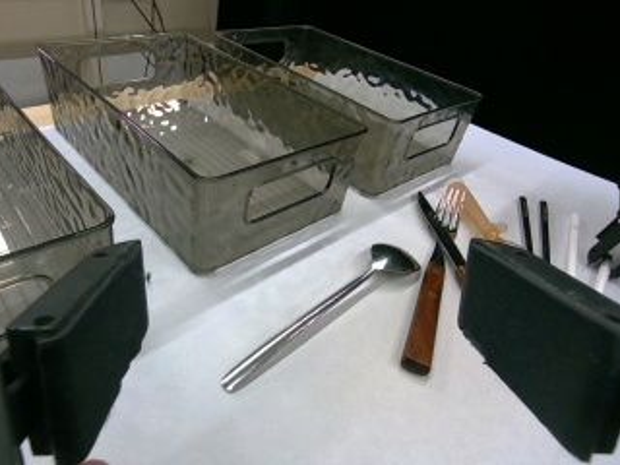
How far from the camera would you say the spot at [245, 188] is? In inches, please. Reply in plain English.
The spot at [245, 188] has a depth from the camera of 10.0 in.
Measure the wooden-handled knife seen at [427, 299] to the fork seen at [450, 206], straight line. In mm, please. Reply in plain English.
The distance of the wooden-handled knife seen at [427, 299] from the fork seen at [450, 206] is about 138 mm.
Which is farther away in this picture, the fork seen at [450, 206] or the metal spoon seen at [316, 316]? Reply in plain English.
Of the fork seen at [450, 206] and the metal spoon seen at [316, 316], the one sitting further away is the fork.
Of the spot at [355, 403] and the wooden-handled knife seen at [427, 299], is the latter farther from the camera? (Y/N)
Y
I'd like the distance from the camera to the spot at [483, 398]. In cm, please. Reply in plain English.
The camera is separated from the spot at [483, 398] by 24.5 cm.
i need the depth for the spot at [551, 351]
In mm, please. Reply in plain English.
From where the picture was taken, the spot at [551, 351] is about 77 mm away.
